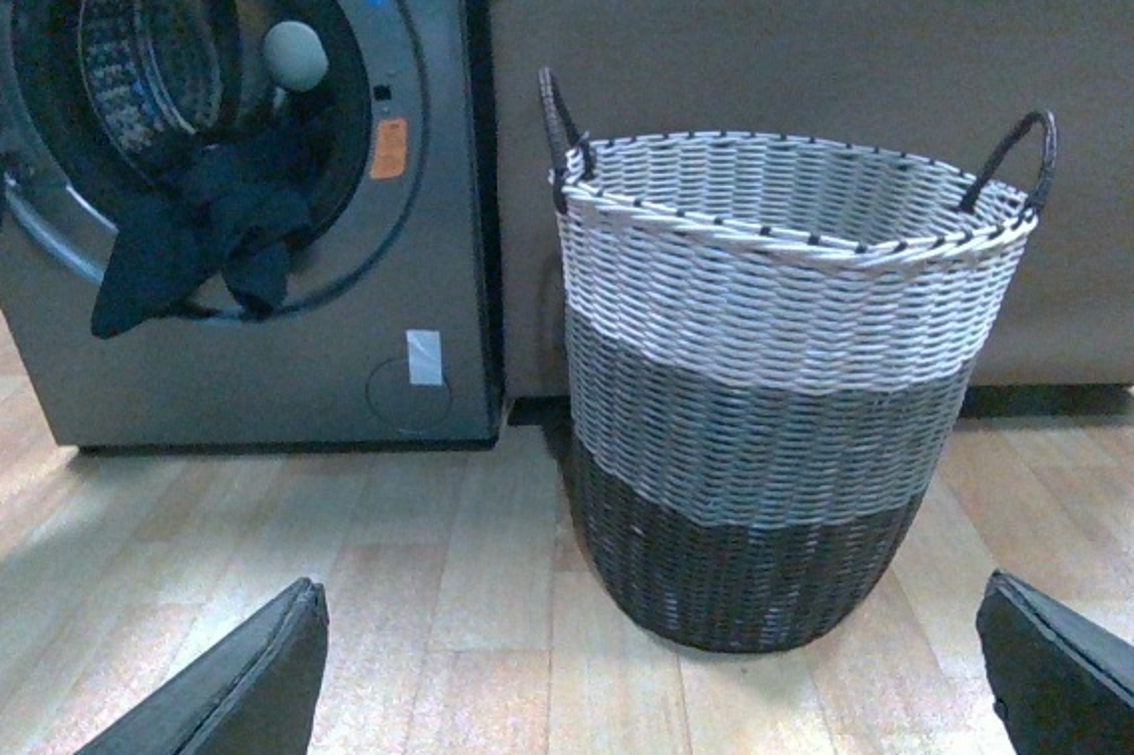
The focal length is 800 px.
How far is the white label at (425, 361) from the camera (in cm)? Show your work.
Real span ≈ 6.8 cm
Edge pixels: (425, 332), (425, 384)
Span in the image = 384 - 332 = 52 px
Distance from the camera = focal length · real span / span in the image = 800 · 6.8 / 52 = 104.6 cm
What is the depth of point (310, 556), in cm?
90.0
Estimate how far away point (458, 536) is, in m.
0.928
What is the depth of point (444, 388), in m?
1.007
